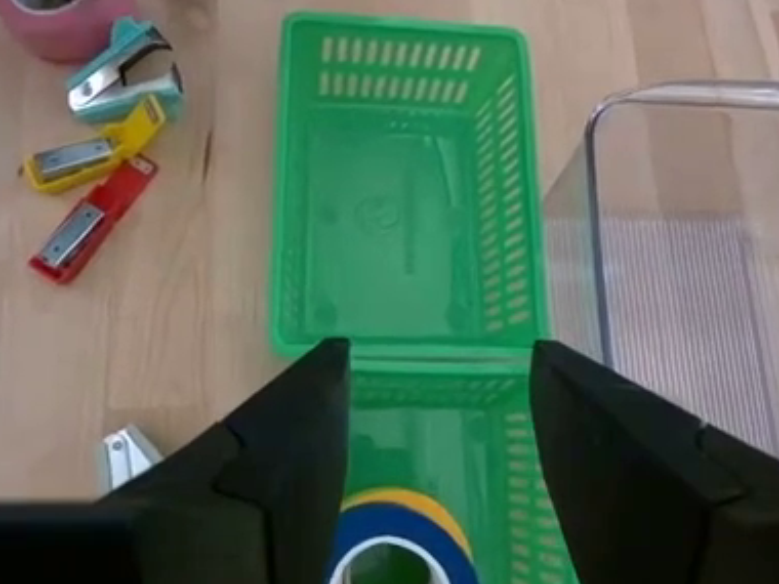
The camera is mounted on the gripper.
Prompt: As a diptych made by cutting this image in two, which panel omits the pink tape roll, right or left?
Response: right

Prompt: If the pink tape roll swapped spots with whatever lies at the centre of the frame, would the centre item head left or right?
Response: left

